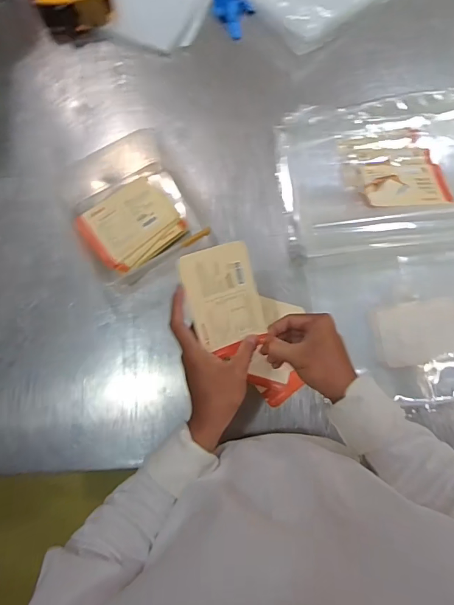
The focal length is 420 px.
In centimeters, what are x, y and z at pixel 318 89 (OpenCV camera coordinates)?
(16.0, -37.2, 72.9)

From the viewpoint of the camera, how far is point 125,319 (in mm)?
630

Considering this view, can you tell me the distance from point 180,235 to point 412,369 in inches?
15.77

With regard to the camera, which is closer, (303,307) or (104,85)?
(303,307)

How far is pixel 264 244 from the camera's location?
656 millimetres

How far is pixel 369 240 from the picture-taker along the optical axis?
25.88 inches

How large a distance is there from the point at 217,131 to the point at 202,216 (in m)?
0.163

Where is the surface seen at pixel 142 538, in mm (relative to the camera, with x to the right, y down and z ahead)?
(-85, 237, 420)

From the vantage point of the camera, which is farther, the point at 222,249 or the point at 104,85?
the point at 104,85

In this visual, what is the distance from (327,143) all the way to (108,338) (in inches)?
17.96

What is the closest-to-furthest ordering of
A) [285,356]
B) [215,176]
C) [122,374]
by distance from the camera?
[285,356], [122,374], [215,176]

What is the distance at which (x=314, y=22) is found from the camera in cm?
72.1

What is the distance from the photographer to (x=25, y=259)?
66.0 cm

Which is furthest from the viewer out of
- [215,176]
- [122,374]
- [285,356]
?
[215,176]

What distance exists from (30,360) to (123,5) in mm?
638

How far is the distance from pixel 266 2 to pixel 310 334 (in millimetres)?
626

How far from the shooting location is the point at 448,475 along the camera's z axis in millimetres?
410

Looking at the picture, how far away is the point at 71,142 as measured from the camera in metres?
0.706

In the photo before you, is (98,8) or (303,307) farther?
(98,8)

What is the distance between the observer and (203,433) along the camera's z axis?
17.83 inches

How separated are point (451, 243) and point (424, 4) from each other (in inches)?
17.19

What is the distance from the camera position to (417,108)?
2.233 feet

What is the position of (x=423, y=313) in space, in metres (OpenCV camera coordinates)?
(0.290, 0.016, 0.617)
